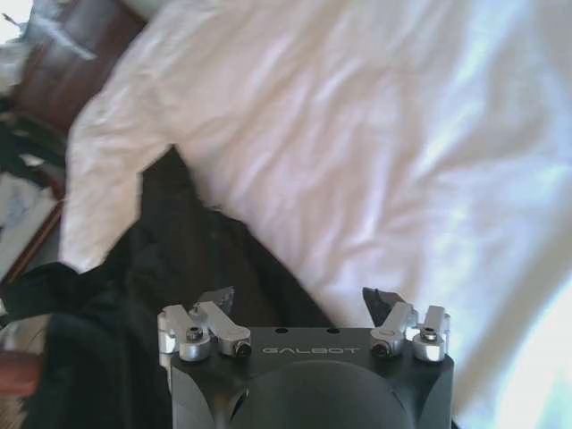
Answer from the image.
### How much more depth does the surface at (153, 112) have than the surface at (491, 281)? Roughly is fine.
64 centimeters

### How much more depth does the surface at (291, 192) have than the surface at (339, 302)? Roughly is fine.
10 centimeters

### How much more depth does the surface at (197, 239) have than the surface at (441, 67)? Roughly is fine.
12 centimeters

### Tell me how far into the scene the surface at (368, 180) sits, measured from the camera. Roughly is fine.
36 centimeters

### Estimate, in the real 3D scene, the distance from the surface at (197, 239) to the surface at (441, 67). Roughly is fine.
35 centimeters

